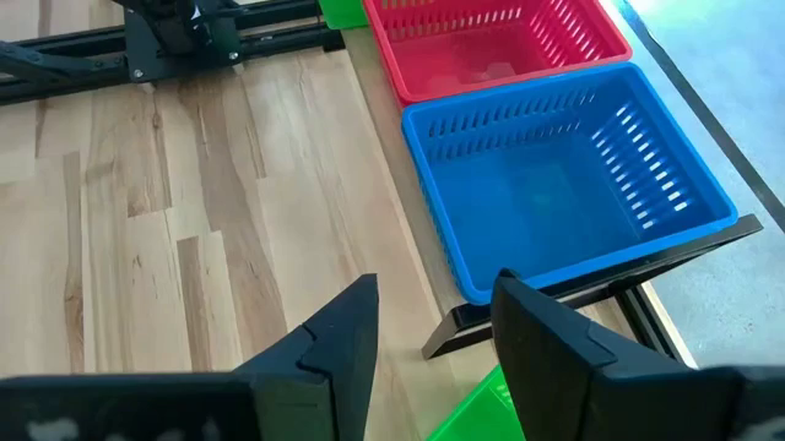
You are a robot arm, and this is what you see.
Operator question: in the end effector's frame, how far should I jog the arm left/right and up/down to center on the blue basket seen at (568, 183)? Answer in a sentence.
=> It's 5.9 inches to the right and 1.8 inches down.
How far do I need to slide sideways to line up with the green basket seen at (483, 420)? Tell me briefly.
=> Probably 2.4 inches to the right.
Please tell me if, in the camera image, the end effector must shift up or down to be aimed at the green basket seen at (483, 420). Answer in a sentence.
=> The gripper should go down.
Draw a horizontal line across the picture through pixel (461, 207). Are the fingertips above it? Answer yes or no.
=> No.
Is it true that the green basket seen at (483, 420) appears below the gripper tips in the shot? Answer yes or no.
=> Yes.
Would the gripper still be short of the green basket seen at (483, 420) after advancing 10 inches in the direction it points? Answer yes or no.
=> no
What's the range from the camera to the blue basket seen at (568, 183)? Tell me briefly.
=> Approximately 15.1 inches.
